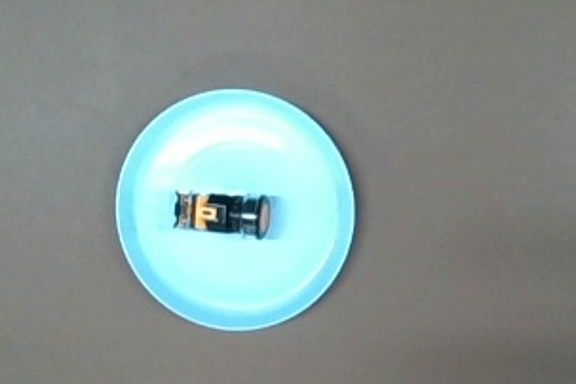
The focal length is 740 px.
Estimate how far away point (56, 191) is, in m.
0.591
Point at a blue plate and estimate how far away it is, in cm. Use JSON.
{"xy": [229, 141], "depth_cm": 57.4}
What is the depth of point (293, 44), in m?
0.566
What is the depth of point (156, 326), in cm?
60.7
